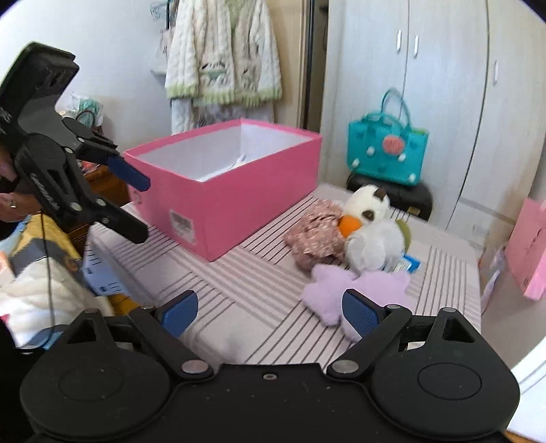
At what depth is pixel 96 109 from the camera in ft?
3.218

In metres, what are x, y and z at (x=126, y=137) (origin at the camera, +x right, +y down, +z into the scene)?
(-0.872, -0.611, 1.285)

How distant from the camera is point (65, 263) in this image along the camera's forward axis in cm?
69.0

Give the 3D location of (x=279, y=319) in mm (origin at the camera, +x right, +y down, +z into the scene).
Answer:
(10, 84, 253)

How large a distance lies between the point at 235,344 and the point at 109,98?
4.976 ft

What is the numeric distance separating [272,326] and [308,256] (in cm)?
8.3

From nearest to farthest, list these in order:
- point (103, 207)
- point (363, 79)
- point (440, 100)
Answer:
point (103, 207), point (440, 100), point (363, 79)

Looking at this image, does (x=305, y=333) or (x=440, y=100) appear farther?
(x=440, y=100)

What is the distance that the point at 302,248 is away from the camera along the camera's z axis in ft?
0.899

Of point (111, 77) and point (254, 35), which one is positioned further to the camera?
point (111, 77)

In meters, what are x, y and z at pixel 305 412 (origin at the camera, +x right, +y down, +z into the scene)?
(0.007, 0.035, 0.042)

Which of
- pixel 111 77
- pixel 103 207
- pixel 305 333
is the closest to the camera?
pixel 103 207

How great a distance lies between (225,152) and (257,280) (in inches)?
13.42

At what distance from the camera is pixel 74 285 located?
624 mm

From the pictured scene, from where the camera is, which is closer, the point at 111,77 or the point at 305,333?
the point at 305,333

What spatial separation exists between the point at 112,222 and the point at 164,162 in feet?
0.947

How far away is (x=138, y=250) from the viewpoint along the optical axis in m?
0.322

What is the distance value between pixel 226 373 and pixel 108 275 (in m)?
0.496

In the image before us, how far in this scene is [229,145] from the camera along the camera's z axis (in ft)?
1.732

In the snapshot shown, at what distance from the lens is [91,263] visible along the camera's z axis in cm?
41.6

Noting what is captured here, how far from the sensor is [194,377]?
0.169ft

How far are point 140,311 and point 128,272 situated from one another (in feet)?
0.799

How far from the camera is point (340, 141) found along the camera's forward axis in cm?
106.8
